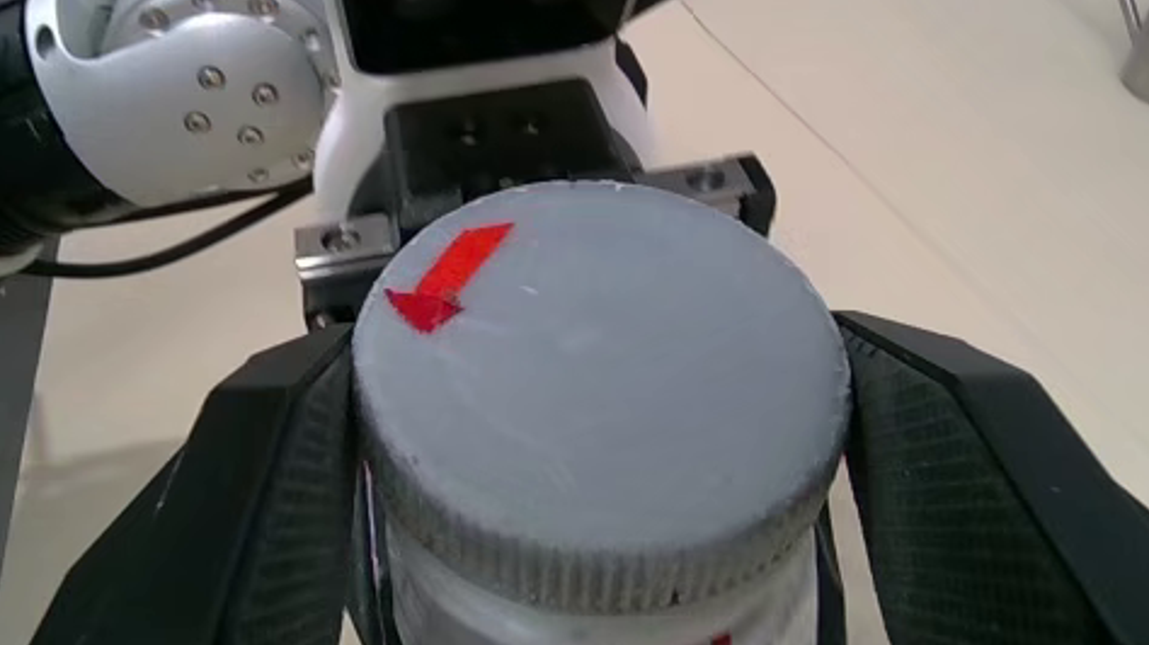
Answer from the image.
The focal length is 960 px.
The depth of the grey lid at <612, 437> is 8.6 centimetres.
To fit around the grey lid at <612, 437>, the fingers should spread 4.6 centimetres.
